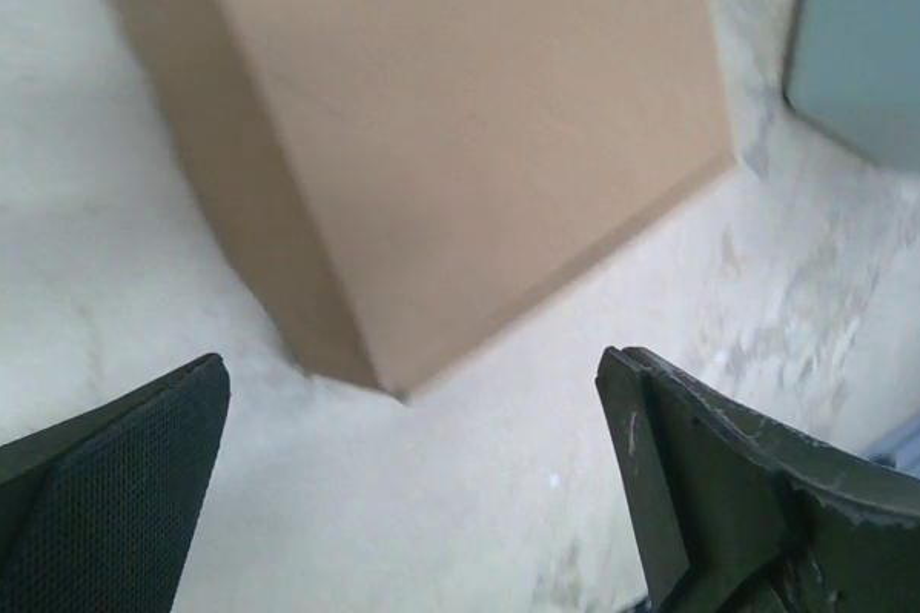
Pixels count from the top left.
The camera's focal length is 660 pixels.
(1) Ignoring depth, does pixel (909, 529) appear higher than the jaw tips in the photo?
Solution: no
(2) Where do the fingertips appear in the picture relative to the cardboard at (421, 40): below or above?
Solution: below
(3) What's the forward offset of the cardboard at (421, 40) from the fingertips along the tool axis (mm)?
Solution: 81mm
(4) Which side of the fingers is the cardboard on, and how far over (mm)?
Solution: left 3mm
